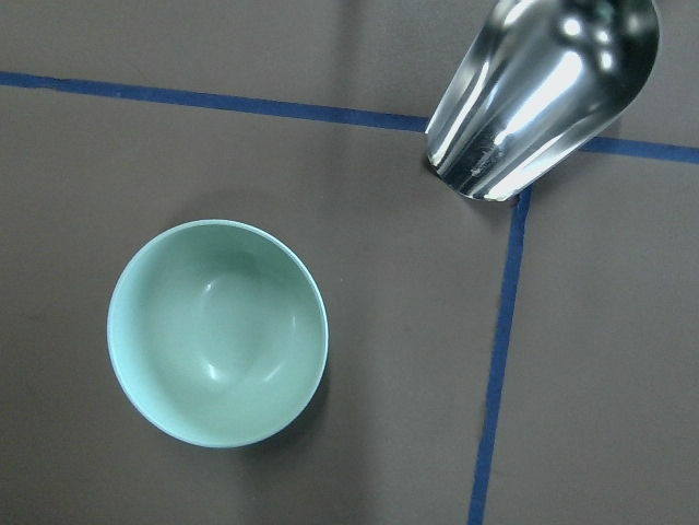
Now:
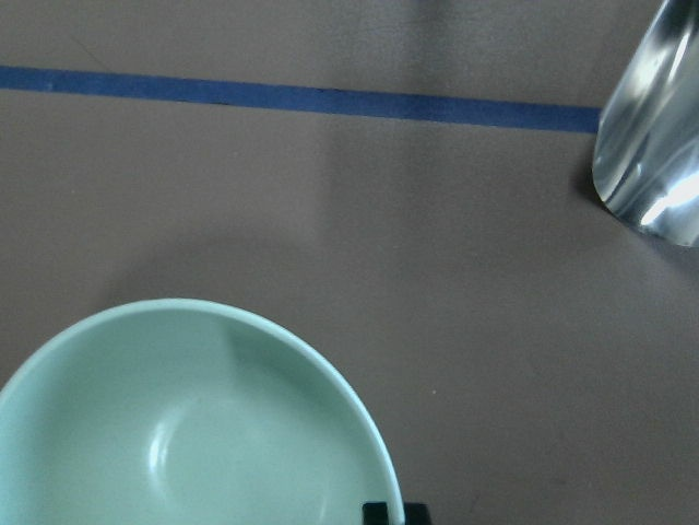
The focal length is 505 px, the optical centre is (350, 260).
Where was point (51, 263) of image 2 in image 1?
[122, 201]
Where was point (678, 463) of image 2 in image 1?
[473, 320]
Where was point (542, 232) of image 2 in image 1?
[404, 190]
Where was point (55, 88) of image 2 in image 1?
[122, 95]
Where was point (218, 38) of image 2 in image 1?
[221, 68]
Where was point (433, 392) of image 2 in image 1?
[341, 279]
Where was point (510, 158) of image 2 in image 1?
[388, 146]
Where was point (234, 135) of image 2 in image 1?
[230, 128]
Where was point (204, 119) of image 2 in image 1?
[212, 118]
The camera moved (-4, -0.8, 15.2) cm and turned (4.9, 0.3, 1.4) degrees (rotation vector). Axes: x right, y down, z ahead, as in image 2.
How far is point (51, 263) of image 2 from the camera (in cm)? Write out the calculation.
In image 1: (122, 201)
Lens distortion: small
Corrected for the turn = (122, 201) rotated by (-4.9, -0.3, -1.4) degrees = (119, 250)
Shift in x = 119 - 51 = 68 px
Pixels from centre = 119 - 350 = -231 px
Depth = (focal length * move right - pixels from centre * move ahead) / shift = (505 * (-4) - (-231) * 15.2) / 68 = (-2020 - (-3511.2)) / 68 = 1491.2 / 68 = 21.9 cm
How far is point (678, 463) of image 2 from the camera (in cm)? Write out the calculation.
In image 1: (473, 320)
Lens distortion: small
Corrected for the turn = (473, 320) rotated by (-4.9, -0.3, -1.4) degrees = (474, 361)
Shift in x = 474 - 678 = -204 px
Pixels from centre = 474 - 350 = 124 px
Depth = (focal length * move right - pixels from centre * move ahead) / shift = (505 * (-4) - 124 * 15.2) / (-204) = (-2020 - 1884.8) / (-204) = -3904.8 / (-204) = 19.1 cm
